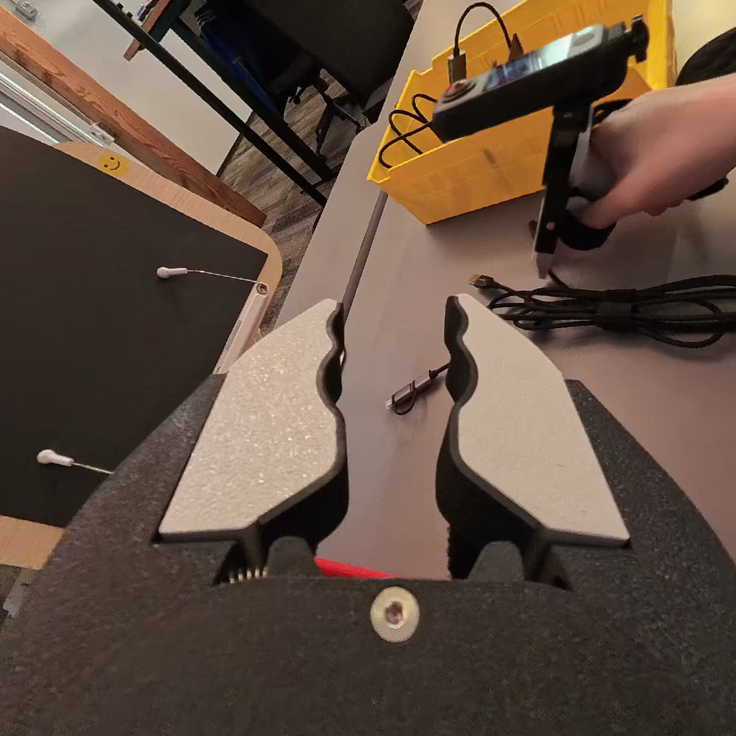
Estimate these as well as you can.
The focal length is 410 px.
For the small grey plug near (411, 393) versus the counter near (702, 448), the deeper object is the small grey plug.
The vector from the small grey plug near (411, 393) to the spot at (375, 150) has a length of 55.1 cm.
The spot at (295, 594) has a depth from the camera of 5.5 cm.
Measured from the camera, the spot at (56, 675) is 5.4 cm away.
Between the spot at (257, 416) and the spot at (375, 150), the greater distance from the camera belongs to the spot at (375, 150).
